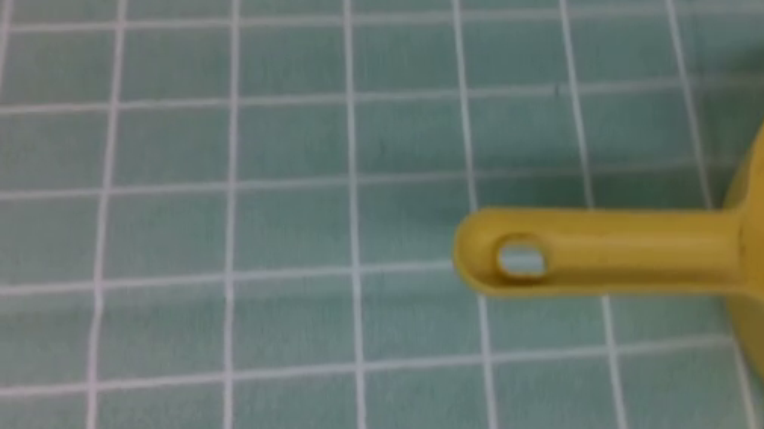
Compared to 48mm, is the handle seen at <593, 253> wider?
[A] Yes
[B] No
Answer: [B] No
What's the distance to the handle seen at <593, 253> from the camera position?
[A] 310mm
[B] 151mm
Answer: [A] 310mm
